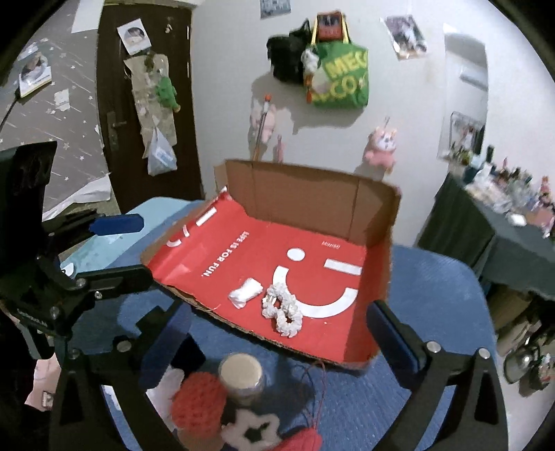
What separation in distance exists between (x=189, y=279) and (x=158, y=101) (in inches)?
54.78

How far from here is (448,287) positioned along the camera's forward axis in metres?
0.301

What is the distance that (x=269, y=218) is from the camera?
18.45 inches

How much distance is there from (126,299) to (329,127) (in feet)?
4.108

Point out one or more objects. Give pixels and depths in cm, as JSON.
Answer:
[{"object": "knit ball", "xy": [198, 402], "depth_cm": 14.1}]

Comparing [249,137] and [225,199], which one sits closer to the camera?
[225,199]

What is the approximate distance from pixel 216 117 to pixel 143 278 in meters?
1.620

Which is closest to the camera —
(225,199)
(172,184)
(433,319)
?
(433,319)

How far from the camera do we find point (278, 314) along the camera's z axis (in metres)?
0.254

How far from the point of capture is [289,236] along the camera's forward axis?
432mm

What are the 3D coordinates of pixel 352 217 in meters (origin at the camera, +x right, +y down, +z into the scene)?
(0.139, -0.043, 0.378)

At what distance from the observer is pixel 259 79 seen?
107.4 centimetres

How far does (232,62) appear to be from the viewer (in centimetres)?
104.9

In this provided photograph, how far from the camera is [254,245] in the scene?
0.409 metres

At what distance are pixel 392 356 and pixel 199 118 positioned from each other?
72.08 inches

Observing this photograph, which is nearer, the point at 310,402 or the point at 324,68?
the point at 310,402

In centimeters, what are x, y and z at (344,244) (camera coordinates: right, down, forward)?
(13.1, 0.8, 40.5)

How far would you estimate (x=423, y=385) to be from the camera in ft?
0.144
